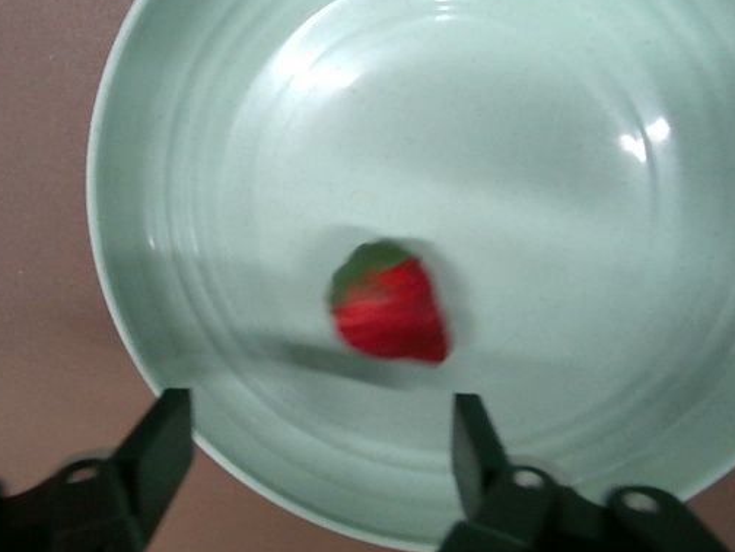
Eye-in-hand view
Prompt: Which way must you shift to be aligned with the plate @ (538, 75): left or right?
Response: right

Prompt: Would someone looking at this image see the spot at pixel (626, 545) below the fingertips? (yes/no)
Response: yes

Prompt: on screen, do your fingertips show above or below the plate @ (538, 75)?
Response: below

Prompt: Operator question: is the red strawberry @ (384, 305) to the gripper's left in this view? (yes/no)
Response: no

